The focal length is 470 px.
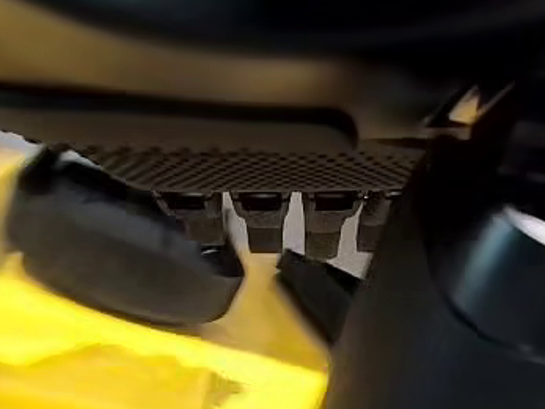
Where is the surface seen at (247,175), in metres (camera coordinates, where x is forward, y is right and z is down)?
(0.089, -0.005, -0.005)

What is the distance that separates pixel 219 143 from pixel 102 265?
0.211 metres

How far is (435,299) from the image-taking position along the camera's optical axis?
4.9 cm

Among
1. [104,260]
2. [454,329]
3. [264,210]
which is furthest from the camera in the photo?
[104,260]

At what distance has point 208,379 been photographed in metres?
0.191

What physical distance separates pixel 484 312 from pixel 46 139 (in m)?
0.062

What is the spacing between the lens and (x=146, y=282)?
0.862 feet

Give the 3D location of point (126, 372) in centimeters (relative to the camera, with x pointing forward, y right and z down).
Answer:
(17.4, -5.5, 6.3)

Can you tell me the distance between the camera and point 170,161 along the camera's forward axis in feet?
0.281

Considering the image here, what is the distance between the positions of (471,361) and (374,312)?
0.014 metres

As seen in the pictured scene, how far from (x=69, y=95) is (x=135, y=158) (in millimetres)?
24

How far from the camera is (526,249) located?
0.146 feet

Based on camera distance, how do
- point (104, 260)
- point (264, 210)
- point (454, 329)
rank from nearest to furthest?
1. point (454, 329)
2. point (264, 210)
3. point (104, 260)

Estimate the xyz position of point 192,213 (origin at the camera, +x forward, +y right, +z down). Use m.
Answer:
(0.141, -0.023, 0.003)

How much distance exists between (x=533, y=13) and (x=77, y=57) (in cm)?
4.5

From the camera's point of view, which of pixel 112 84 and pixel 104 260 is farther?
pixel 104 260

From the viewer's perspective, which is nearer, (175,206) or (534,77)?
(534,77)

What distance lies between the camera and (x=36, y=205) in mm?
254

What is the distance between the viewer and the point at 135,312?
0.267m

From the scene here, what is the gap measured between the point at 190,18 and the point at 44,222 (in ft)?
0.768

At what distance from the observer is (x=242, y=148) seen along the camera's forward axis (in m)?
0.071

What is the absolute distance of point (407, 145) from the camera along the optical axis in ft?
0.207

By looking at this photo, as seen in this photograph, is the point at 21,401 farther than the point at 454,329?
Yes
